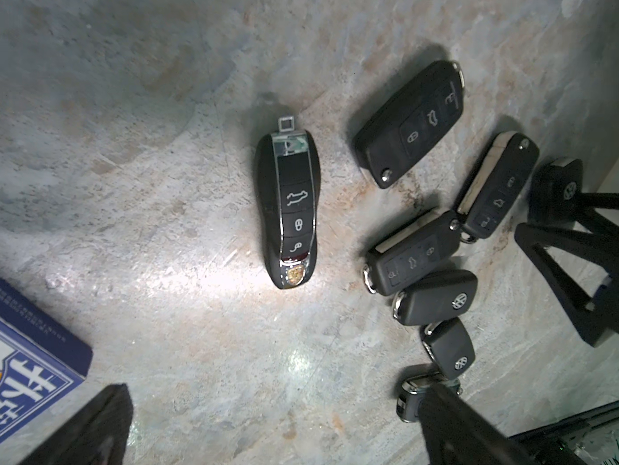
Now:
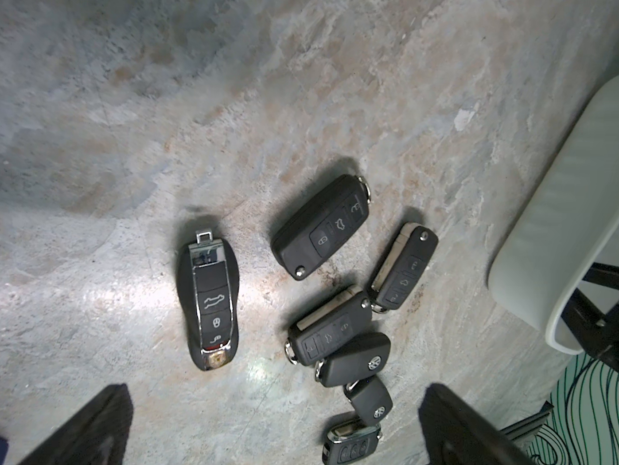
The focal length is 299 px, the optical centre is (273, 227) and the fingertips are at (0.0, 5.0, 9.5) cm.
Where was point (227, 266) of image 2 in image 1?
[310, 159]
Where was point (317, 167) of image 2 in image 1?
[403, 55]
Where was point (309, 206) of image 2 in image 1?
[395, 97]
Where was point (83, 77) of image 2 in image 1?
out of view
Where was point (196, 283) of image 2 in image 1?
[279, 175]
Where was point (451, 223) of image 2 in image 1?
[549, 140]
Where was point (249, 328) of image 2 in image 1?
[325, 250]
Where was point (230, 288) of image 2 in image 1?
[313, 185]
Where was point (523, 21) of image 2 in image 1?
out of view
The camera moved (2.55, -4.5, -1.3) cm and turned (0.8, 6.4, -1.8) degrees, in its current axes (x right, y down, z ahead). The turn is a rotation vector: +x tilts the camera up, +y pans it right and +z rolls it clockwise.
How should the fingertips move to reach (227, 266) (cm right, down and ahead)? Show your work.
In image 1: (310, 159)
Lens distortion: small
Without the rotation = (310, 159) rotated by (-0.8, -6.4, 1.8) degrees = (278, 165)
Disparity in y = 165 - 266 = -101 px
Pixels from centre = 165 - 227 = -62 px
Depth = (focal length × move down - pixels from centre × move ahead) / disparity = (299 × (-4.5) - (-62) × (-1.3)) / (-101) = (-1345.5 - 80.6) / (-101) = -1426.1 / (-101) = 14.1 cm
Right of the camera = (x - centre x) × depth / focal length = (227 - 273) × 14.1 / 299 = -2.2 cm
Down from the camera = (y - centre y) × depth / focal length = (266 - 227) × 14.1 / 299 = 1.8 cm
Offset = (right, down, depth) - fingertips = (-2.2, 1.8, 14.1) - (0.0, 5.0, 9.5) = (-2.2, -3.2, 4.6) cm
Between the fingers? no
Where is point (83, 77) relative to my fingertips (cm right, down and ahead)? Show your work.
In image 1: out of view, so can't triangulate
Estimated depth ≈ 11.3 cm
Right of the camera ≈ -7.2 cm
Down from the camera ≈ -5.3 cm
Offset = (right, down, depth) - fingertips = (-7.2, -5.3, 11.3) - (0.0, 5.0, 9.5) = (-7.2, -10.3, 1.8) cm
Between the fingers? no
